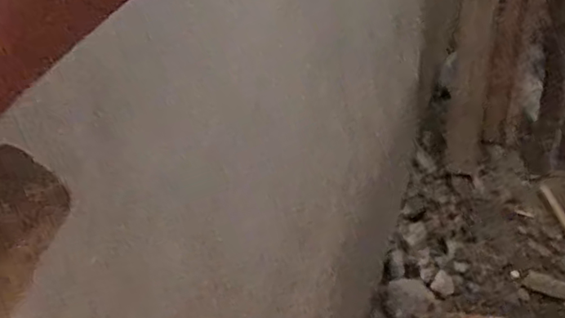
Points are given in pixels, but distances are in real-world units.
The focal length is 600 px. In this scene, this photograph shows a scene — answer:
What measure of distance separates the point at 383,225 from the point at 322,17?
978 mm

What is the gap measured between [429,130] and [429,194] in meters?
0.243

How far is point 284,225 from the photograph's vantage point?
1.035 metres

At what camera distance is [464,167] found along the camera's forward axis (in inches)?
78.30

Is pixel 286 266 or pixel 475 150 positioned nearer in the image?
pixel 286 266

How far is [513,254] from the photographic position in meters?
1.712

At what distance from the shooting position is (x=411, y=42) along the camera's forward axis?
6.120 ft

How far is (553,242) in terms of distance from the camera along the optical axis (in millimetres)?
1743

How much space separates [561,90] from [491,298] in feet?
3.106

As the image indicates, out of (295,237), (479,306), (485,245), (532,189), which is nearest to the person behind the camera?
(295,237)

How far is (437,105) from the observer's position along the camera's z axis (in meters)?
2.060

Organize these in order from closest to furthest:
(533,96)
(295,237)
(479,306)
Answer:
1. (295,237)
2. (479,306)
3. (533,96)

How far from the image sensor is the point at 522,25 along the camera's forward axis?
6.855 feet

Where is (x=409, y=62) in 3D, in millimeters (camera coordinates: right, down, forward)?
(404, -306, 1904)

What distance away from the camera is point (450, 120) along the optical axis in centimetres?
206.3

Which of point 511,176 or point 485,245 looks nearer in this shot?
point 485,245

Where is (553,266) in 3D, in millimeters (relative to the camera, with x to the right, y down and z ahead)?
(779, 306, 1673)

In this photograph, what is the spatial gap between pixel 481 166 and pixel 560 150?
0.968 ft

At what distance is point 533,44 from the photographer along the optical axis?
2.135 m

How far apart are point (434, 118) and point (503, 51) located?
358 mm

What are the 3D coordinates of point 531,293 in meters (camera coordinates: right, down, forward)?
(0.684, 0.368, 1.603)

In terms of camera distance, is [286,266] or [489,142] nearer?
[286,266]

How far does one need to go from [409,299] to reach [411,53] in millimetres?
779
